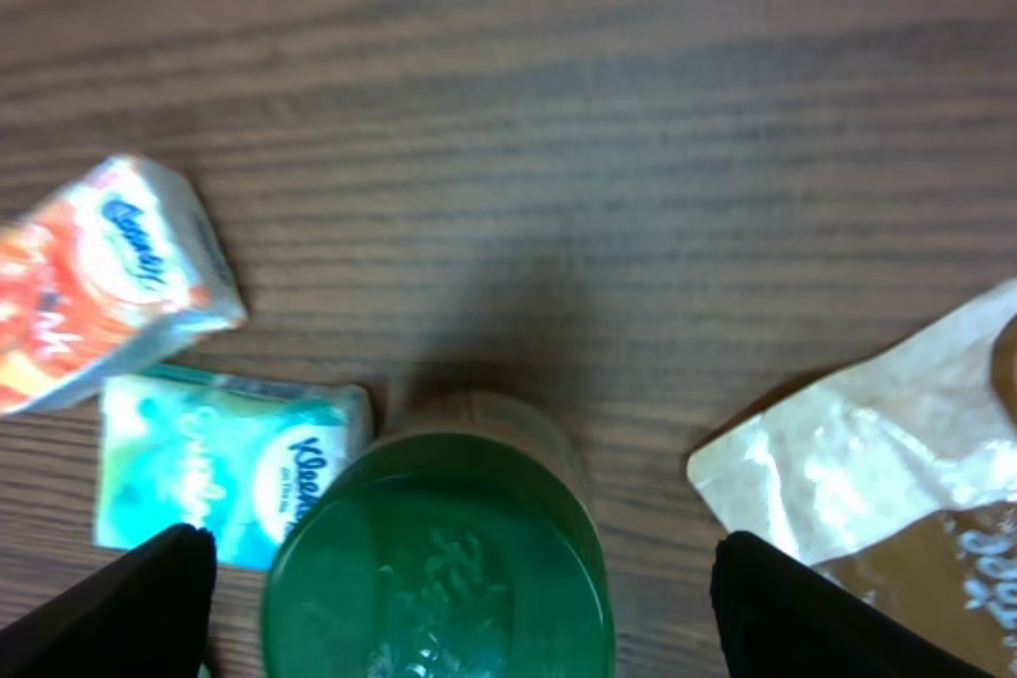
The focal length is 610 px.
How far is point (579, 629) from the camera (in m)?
0.108
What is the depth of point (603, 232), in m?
0.185
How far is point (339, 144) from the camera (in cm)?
19.2
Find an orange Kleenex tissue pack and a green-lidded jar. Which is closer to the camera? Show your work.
Orange Kleenex tissue pack: pixel (91, 289), depth ≈ 16.9 cm
Green-lidded jar: pixel (437, 581), depth ≈ 10.9 cm
Comparison: 10.9 < 16.9
Closer to the camera: green-lidded jar
